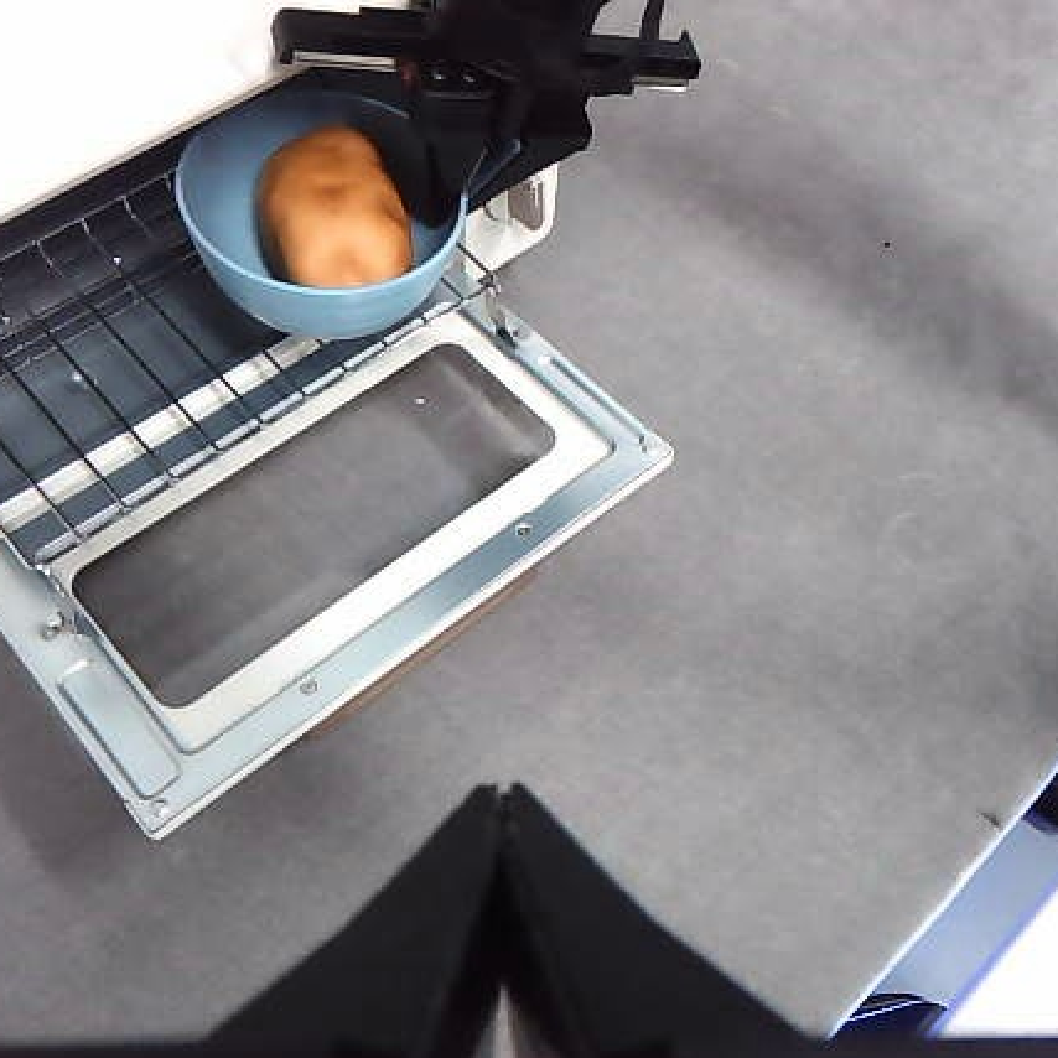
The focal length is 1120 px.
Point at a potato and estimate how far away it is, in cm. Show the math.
Location: (340, 206)
Edge pixels: (320, 131), (346, 284)
Apparent size = sqrt((346 - 320)^2 + (284 - 131)^2) = 155 px
Actual size: about 6.8 cm
Distance = focal length * actual size / apparent size = 1120 * 6.8 / 155 = 49.1 cm
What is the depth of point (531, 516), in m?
0.51
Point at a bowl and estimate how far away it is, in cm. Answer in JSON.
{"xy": [246, 236], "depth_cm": 49.4}
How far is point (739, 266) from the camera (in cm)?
65.5
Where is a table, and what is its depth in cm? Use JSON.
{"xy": [801, 499], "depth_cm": 57.9}
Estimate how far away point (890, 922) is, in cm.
47.8
